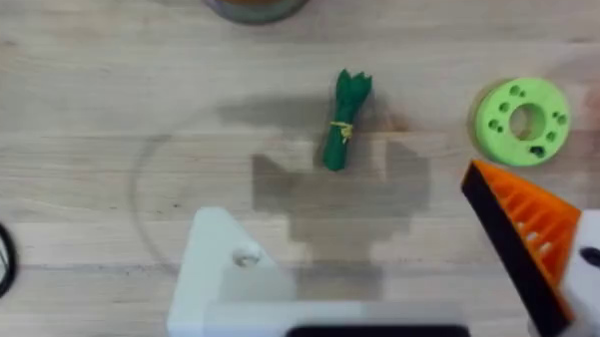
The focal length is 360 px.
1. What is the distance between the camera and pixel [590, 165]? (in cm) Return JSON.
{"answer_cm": 39.8}
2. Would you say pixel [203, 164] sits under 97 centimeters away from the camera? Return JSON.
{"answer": true}
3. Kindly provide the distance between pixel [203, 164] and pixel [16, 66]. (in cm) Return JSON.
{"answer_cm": 23.5}
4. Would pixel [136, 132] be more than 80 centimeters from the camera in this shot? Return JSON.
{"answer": false}
